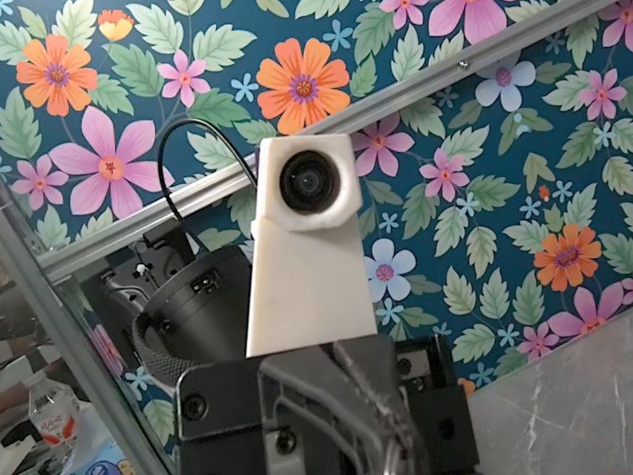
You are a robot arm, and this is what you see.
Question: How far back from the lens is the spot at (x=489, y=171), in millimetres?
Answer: 725 mm

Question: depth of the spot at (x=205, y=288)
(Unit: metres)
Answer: 0.270 m

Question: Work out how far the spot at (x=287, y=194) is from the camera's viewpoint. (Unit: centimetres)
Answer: 19.5 cm

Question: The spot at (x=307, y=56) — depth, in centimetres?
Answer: 68.1 cm

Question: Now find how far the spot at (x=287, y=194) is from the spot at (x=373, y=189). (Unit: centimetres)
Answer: 54.6 cm

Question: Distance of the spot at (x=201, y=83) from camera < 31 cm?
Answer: no

